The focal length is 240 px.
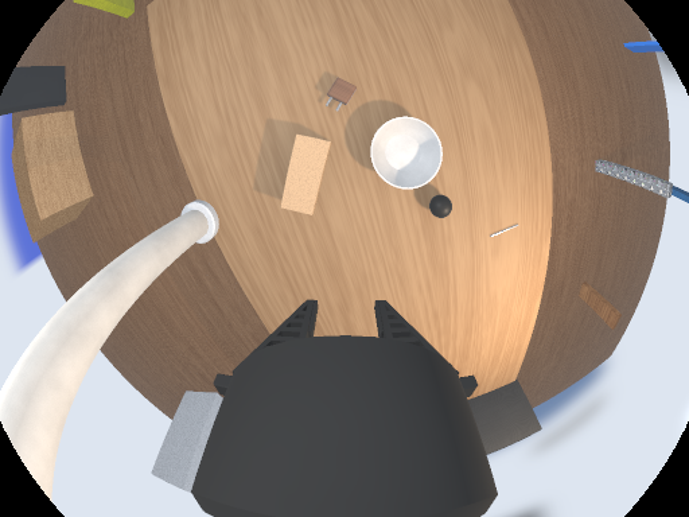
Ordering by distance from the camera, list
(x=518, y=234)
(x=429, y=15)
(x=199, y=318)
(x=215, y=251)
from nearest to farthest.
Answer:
(x=429, y=15)
(x=518, y=234)
(x=215, y=251)
(x=199, y=318)

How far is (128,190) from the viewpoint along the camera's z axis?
112.4cm

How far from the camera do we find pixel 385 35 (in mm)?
276

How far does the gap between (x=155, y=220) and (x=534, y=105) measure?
1.92m

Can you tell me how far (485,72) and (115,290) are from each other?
2.146 ft

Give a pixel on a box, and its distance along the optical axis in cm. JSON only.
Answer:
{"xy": [306, 174], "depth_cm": 35.4}

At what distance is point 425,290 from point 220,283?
1.40 m

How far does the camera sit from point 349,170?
15.45 inches

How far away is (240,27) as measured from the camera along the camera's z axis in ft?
0.84

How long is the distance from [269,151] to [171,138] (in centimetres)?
120.4

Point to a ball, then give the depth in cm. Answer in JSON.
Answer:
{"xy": [440, 206], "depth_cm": 37.9}

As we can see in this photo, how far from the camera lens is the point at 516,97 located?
1.006 feet

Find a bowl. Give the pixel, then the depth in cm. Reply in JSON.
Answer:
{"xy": [407, 152], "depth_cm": 37.3}

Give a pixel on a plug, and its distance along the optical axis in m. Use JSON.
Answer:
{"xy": [341, 92], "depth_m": 0.313}

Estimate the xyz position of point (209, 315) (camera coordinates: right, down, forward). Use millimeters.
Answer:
(-1042, 440, 1586)

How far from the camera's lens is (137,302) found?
61.81 inches

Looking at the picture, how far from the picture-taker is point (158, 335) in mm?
1755

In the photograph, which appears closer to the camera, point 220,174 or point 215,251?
point 220,174

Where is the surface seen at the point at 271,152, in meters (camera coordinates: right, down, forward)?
(-0.129, -0.186, 0.376)

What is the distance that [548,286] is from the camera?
1470mm
